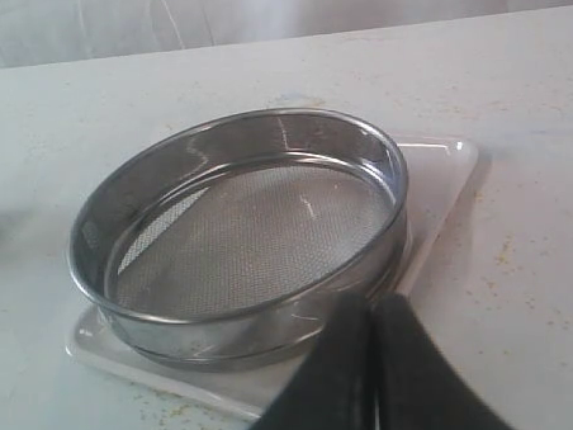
Where is the white tray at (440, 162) left-right relative to the gripper fingers, and how far in m? Return JSON. Use signs: + is right.

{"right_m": 0.061}

quick check: the sieve left or right of the tool tip
Return JSON.

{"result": "left"}

In the approach direction, what's the distance between the fingertips and the sieve in m? Return JSON.

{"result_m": 0.280}

Looking down the gripper's axis, how far ahead of the tips is the white tray in m? Return JSON.

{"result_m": 0.337}

